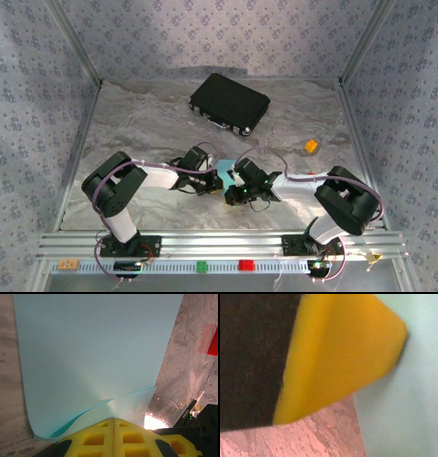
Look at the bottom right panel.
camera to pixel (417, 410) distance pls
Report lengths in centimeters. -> 7.8 cm
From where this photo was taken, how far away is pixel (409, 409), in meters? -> 0.080 m
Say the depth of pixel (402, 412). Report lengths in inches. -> 3.2 in
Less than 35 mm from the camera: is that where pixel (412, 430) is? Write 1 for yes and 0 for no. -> 0
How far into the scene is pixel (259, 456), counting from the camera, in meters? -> 0.139 m
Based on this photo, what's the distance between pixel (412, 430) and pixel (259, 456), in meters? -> 0.087 m
